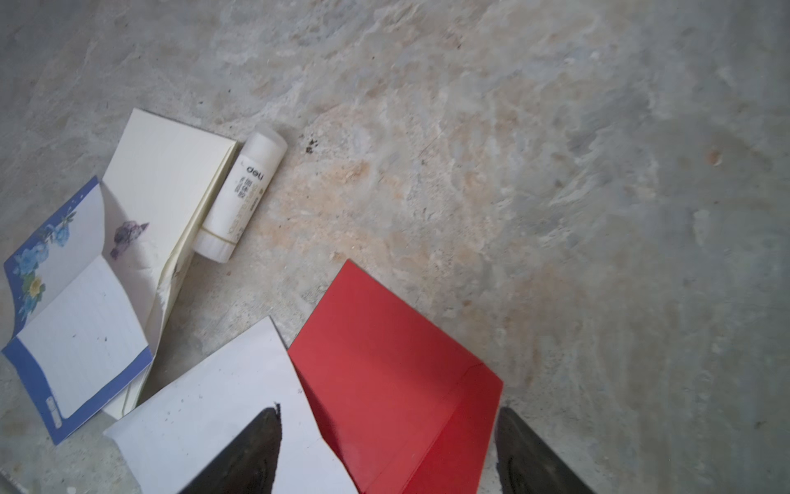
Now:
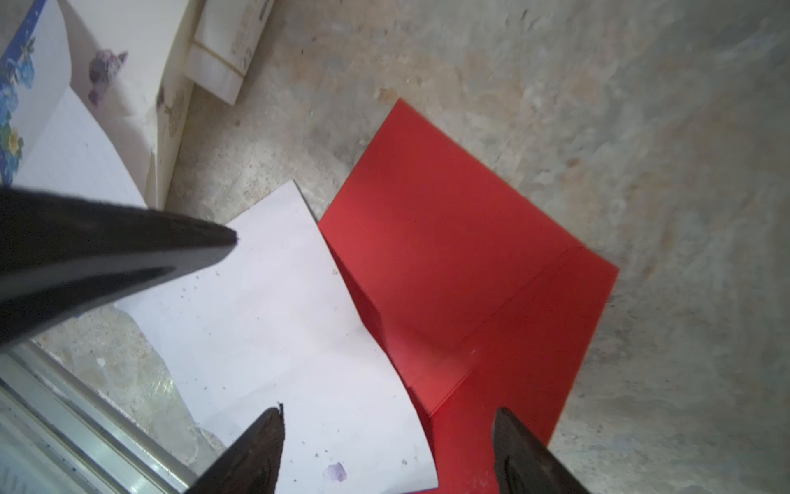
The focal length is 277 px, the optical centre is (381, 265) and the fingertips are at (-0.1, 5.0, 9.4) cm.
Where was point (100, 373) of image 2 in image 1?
out of view
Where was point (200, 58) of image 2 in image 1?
[204, 239]
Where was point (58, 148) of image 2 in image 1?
[77, 296]
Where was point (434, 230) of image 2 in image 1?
[376, 353]
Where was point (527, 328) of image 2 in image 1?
[450, 432]
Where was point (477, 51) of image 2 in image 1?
[397, 230]
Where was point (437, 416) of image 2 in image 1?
out of view
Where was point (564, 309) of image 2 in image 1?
[473, 415]
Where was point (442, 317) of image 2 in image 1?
[386, 426]
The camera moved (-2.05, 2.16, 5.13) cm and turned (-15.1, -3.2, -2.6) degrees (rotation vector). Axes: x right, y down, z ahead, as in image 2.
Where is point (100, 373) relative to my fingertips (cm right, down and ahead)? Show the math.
In image 1: out of view, so can't triangulate
Depth ≈ 20.6 cm
Right of the camera ≈ -20.9 cm
Down from the camera ≈ 7.4 cm
From the fingertips = (right, down, depth) − fingertips = (-20.9, 7.4, 20.6) − (-0.1, 5.0, 9.4) = (-20.8, 2.4, 11.2) cm
Between the fingers? no
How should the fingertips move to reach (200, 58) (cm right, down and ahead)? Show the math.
In image 1: (204, 239)
Lens distortion: small, but non-square pixels can throw off triangulation
Depth ≈ 13.9 cm
Right of the camera ≈ -9.1 cm
Down from the camera ≈ -9.8 cm
From the fingertips = (right, down, depth) − fingertips = (-9.1, -9.8, 13.9) − (-0.1, 5.0, 9.4) = (-9.0, -14.8, 4.5) cm
Between the fingers? no
